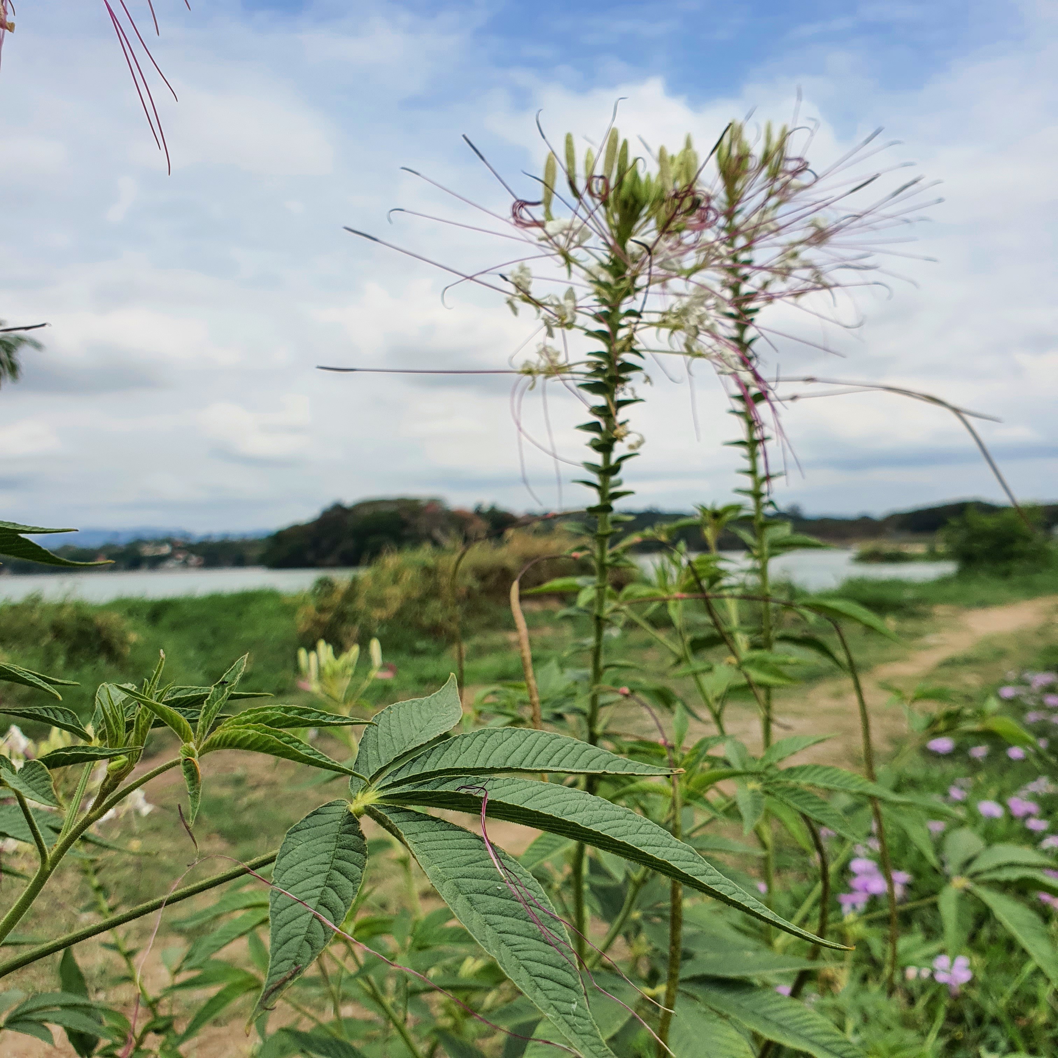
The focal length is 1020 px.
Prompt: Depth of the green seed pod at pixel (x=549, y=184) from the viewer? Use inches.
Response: 14.8 in.

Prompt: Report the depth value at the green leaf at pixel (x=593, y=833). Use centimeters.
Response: 20.2 cm.

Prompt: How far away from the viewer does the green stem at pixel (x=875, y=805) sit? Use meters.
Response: 0.393 m.

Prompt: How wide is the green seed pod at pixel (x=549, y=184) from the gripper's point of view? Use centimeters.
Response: 0.4 cm.

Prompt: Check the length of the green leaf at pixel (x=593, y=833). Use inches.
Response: 3.8 in.

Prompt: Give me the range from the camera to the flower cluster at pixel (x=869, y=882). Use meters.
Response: 0.654 m.

